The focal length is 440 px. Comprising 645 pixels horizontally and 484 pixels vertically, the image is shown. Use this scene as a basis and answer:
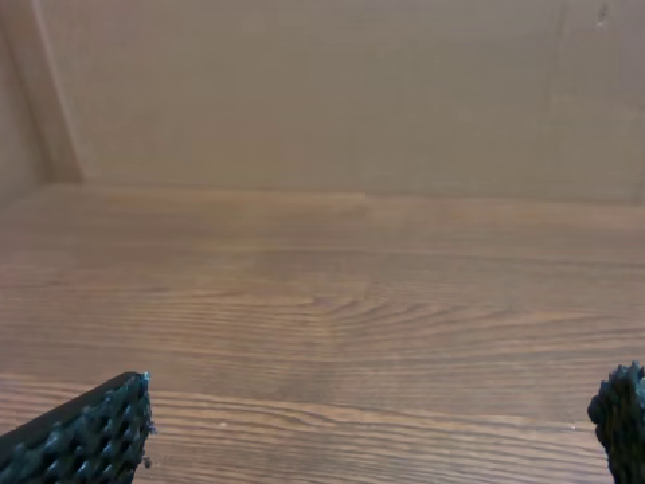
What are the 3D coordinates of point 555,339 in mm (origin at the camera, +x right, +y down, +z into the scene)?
(191, 80, 341)

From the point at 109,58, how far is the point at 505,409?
63.5cm

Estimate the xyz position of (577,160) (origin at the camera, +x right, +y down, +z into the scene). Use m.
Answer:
(0.337, -0.108, 0.548)

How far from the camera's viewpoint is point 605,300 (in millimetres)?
379

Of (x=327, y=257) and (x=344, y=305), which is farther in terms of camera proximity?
(x=327, y=257)

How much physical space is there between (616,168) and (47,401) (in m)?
0.658

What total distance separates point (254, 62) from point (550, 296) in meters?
0.452

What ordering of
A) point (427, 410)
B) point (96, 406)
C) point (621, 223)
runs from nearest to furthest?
point (96, 406)
point (427, 410)
point (621, 223)

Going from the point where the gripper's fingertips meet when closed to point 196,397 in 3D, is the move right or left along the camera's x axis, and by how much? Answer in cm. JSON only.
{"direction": "left", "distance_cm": 9.6}

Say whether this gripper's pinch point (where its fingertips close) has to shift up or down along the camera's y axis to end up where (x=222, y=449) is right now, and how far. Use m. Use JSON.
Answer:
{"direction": "down", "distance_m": 0.097}

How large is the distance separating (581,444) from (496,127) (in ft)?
1.335

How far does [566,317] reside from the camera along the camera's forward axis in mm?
363

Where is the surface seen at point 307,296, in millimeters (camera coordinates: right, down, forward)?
(-14, 51, 415)

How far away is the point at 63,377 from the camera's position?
34.6 cm

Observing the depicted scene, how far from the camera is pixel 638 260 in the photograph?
17.04 inches

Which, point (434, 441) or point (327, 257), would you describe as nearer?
point (434, 441)

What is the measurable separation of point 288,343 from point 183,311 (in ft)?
0.364

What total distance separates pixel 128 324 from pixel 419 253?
0.292 m

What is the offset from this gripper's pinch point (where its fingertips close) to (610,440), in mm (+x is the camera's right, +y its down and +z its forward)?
(53, 8, -9)

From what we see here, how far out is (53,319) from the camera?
0.410 meters

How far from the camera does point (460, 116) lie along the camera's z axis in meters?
0.553

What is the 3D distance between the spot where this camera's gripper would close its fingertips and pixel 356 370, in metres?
0.244

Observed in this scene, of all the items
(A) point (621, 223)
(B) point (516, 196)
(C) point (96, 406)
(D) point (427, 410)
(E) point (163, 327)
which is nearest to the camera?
(C) point (96, 406)

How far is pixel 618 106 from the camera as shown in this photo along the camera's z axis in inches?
20.07

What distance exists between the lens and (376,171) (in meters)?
0.609

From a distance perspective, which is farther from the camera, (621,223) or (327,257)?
(621,223)

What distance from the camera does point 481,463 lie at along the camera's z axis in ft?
0.837
